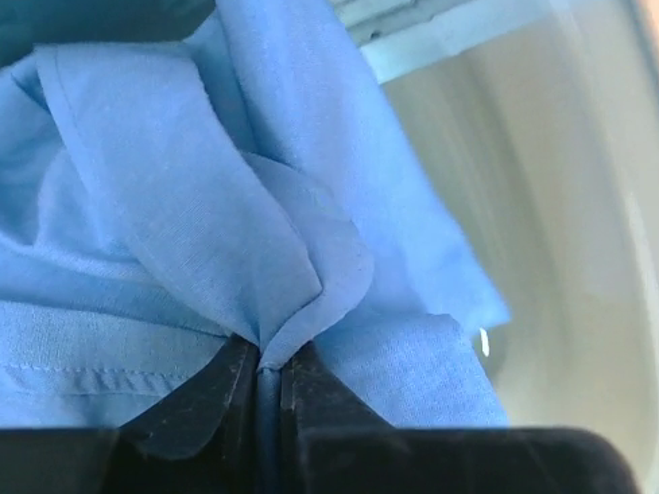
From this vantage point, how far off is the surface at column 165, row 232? 135 mm.
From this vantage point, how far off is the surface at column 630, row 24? 220 mm.
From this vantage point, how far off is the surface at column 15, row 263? 150 mm.
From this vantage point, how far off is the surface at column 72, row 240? 149 mm.
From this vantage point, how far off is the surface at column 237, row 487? 76 mm.
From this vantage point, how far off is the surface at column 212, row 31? 160 mm.
